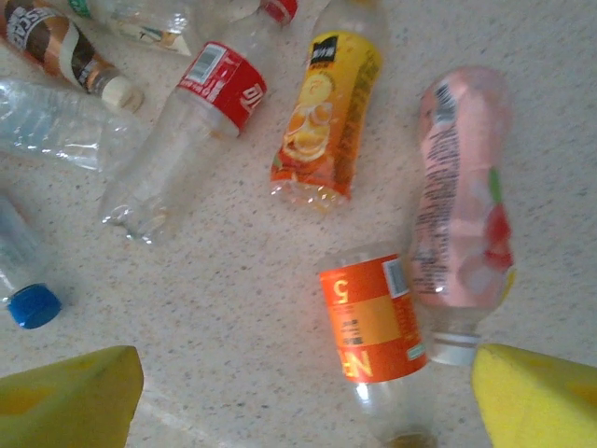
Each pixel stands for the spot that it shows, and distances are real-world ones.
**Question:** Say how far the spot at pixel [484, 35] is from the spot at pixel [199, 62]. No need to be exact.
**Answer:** 25cm

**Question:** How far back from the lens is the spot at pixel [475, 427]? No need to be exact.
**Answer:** 27cm

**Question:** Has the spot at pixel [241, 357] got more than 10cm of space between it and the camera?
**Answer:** yes

